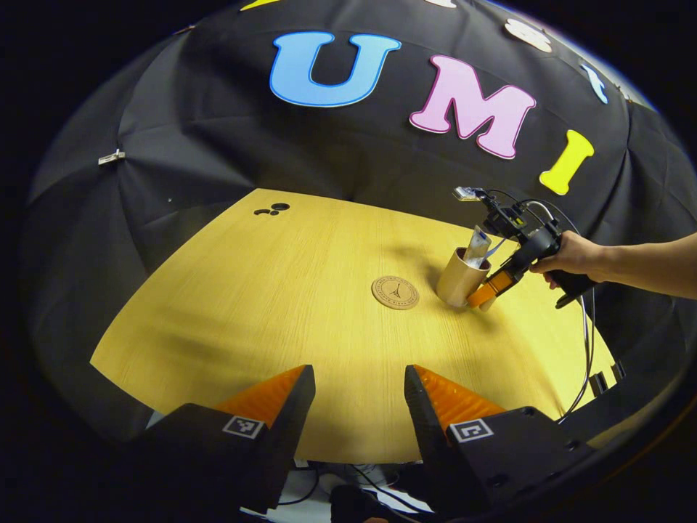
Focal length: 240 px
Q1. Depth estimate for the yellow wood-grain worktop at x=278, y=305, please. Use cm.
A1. About 32.6 cm from the camera.

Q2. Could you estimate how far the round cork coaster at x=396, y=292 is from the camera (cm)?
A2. Looks like 39.2 cm.

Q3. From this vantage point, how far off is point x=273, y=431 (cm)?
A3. I'd say 6.9 cm.

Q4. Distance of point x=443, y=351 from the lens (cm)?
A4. The camera is 29.9 cm from point x=443, y=351.

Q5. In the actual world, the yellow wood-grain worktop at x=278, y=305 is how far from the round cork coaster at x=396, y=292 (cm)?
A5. The distance is about 19.8 cm.

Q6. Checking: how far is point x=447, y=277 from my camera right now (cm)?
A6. 38.2 cm or so.

